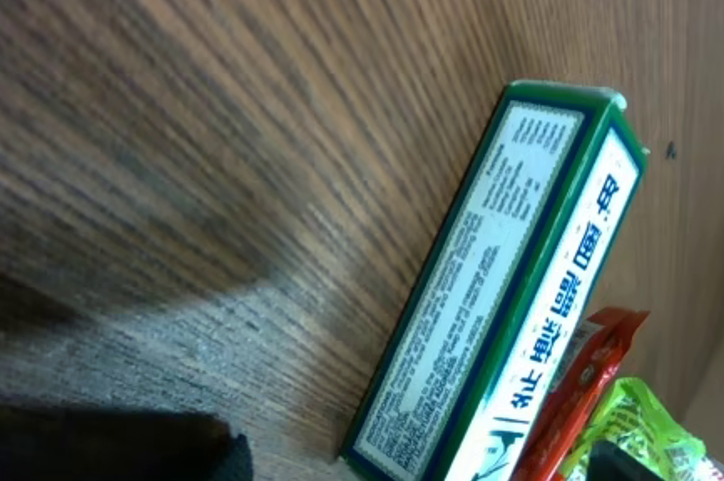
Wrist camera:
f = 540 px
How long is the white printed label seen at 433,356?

around 8.5 centimeters

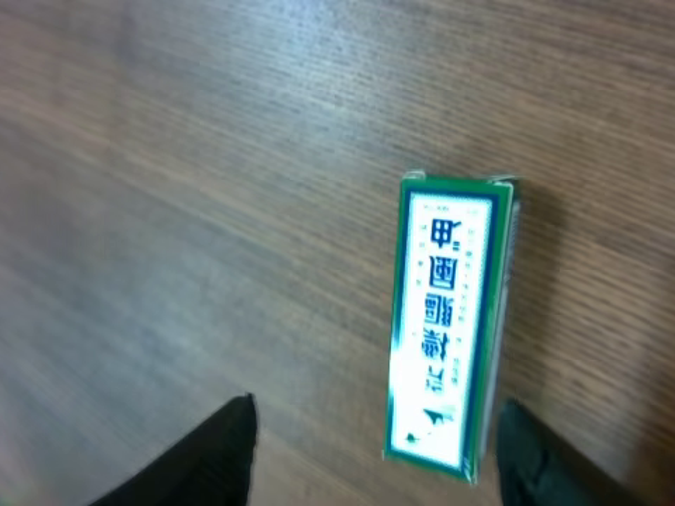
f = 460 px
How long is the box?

around 9.1 centimeters

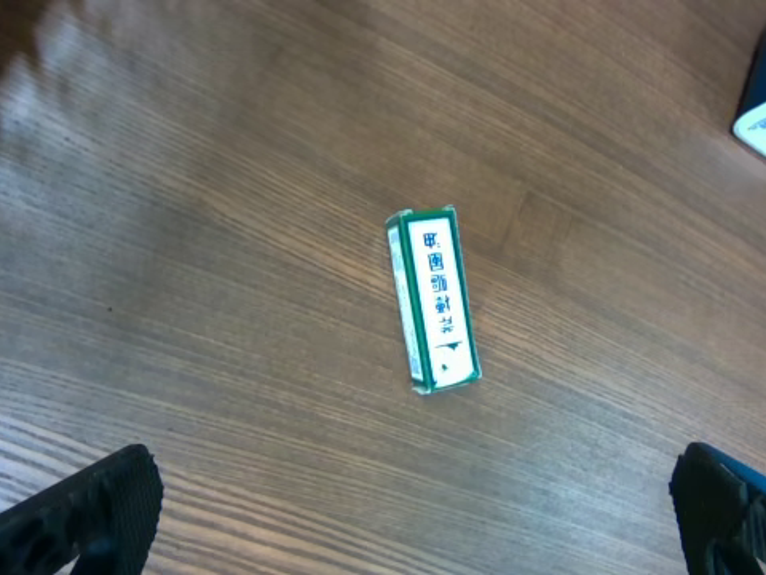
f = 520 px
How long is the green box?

around 9.3 centimeters

